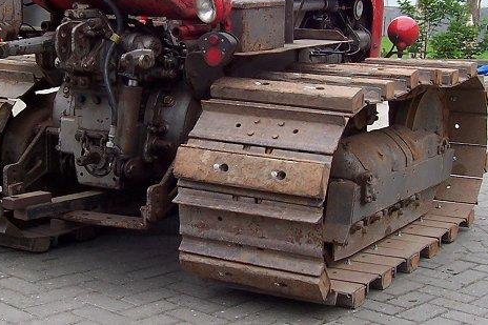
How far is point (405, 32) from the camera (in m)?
7.949
